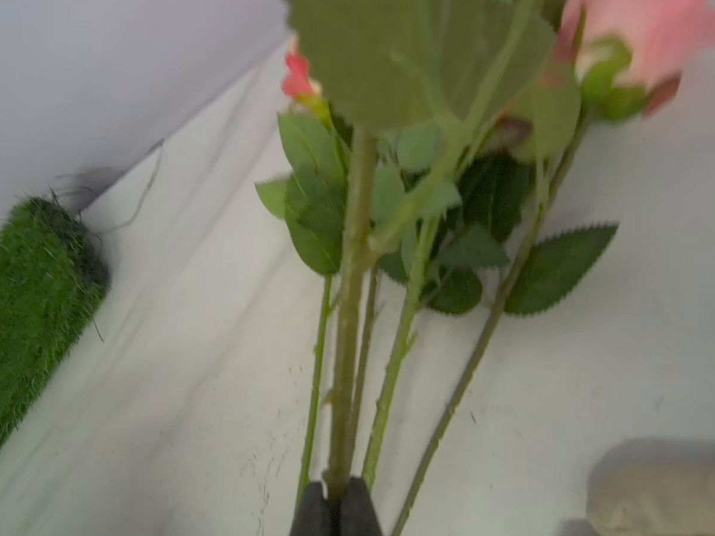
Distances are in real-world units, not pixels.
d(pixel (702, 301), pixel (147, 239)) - 42.7 cm
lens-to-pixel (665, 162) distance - 19.1 cm
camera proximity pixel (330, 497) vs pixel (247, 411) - pixel (330, 497)
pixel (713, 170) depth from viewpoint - 18.2 cm
